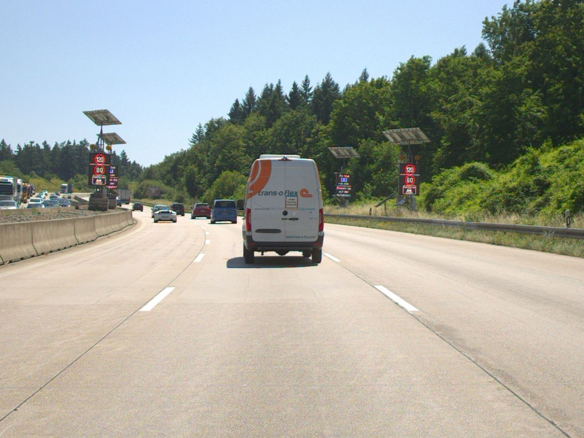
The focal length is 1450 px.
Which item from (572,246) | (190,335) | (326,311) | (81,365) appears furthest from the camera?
(572,246)

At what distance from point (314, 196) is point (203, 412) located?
23514mm

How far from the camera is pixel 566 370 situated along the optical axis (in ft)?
43.2

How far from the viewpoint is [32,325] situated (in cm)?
1810

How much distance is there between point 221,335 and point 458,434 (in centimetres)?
736

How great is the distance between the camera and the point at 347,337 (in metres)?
16.4

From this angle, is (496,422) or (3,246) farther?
(3,246)

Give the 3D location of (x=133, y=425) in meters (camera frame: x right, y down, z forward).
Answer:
(-1.09, 1.42, 10.01)

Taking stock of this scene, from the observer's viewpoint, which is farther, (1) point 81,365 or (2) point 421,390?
(1) point 81,365

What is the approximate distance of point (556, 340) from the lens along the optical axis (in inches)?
632

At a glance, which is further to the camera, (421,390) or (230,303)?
(230,303)

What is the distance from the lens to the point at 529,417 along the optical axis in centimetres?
1028

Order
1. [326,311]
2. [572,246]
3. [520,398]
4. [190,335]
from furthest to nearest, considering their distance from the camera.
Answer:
[572,246] → [326,311] → [190,335] → [520,398]

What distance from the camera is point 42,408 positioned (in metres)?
10.8

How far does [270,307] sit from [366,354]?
652 cm

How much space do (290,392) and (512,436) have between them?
265 cm

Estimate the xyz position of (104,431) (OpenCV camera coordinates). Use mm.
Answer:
(-1252, 1416, 9731)

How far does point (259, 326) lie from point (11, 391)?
6399 mm

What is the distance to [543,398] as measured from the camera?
11258mm

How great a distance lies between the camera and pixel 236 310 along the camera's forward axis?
20.6 m

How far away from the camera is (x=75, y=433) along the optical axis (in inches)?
379

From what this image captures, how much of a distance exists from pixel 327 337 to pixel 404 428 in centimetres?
672

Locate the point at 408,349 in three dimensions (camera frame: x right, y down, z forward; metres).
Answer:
(1.21, 1.34, 15.02)
